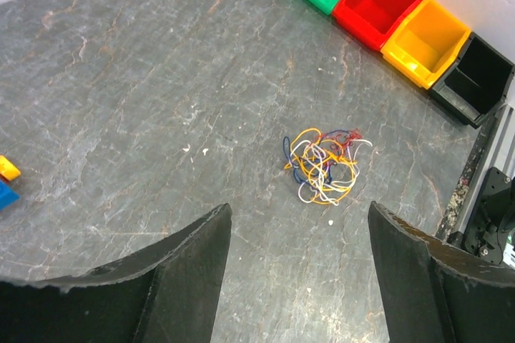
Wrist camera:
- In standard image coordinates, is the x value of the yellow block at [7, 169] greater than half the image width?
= no
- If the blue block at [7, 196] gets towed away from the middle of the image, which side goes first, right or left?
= left
